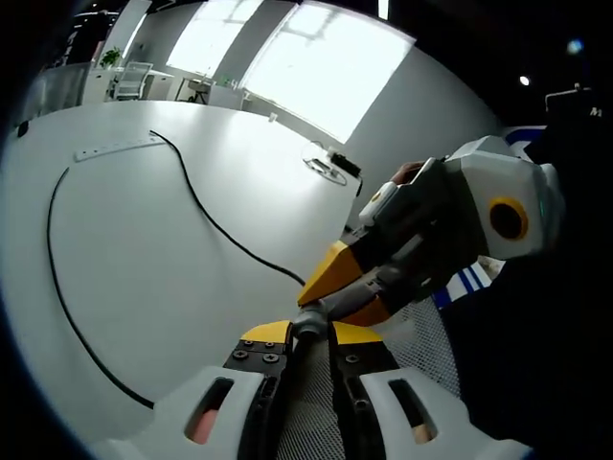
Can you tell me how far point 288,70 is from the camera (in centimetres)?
204.1

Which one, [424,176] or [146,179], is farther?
[146,179]

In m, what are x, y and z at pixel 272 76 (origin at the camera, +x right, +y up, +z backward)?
(-0.513, 2.121, -2.130)

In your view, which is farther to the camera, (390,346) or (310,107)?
(310,107)

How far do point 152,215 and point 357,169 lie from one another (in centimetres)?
155.7

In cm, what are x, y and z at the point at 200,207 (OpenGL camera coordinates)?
(-20.7, 4.6, -34.2)

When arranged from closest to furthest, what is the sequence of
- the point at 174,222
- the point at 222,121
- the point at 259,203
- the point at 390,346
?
the point at 390,346 < the point at 174,222 < the point at 259,203 < the point at 222,121

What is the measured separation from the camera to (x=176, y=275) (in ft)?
0.727

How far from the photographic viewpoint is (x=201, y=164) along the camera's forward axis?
0.464 m

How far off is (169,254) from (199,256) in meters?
0.049

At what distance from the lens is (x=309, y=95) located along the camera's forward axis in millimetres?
2122

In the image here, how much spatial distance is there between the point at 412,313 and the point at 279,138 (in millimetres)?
1263

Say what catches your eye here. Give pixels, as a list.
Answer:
- black cable [221,230]
- small grey cable gland [308,323]

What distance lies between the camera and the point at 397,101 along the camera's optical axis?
5.812 ft

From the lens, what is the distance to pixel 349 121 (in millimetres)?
2114

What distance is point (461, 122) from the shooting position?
1582 mm

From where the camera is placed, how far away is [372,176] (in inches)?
87.23

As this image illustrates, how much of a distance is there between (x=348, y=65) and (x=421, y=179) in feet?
8.697
